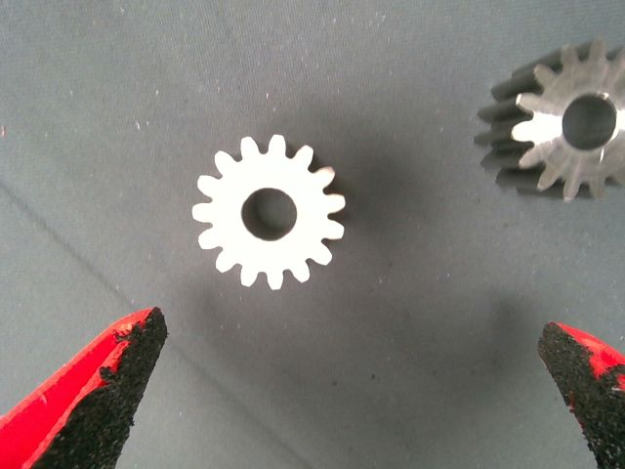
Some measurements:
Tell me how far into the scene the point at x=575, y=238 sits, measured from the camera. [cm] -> Approximately 13.1 cm.
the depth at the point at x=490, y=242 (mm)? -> Approximately 130 mm.
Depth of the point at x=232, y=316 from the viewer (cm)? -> Approximately 13.3 cm.
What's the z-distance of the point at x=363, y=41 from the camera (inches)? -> Approximately 4.7 in.
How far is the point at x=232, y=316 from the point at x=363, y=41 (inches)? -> Approximately 4.0 in.
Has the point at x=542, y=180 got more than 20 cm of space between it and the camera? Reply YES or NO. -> NO.
